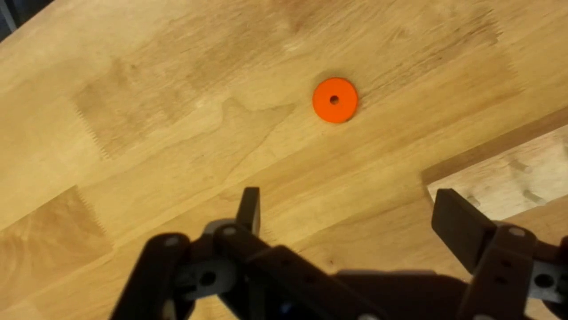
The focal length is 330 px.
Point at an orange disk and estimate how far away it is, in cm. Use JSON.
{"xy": [334, 99], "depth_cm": 27.5}
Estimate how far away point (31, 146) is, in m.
0.327
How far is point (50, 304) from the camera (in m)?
0.364
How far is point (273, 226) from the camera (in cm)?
31.1
